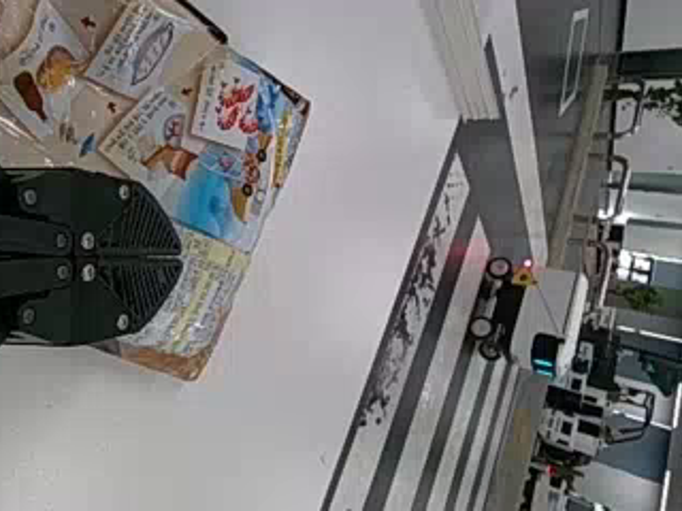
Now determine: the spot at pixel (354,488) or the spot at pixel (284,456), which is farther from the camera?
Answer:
spot at pixel (354,488)
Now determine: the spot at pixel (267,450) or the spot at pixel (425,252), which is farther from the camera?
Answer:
spot at pixel (425,252)
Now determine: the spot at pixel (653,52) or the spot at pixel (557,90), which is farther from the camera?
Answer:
spot at pixel (653,52)
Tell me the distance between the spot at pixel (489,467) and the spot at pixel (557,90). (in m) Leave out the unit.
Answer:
4.26
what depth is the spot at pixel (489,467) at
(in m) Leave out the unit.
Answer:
5.29
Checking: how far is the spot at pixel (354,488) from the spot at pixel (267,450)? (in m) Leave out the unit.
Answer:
2.22
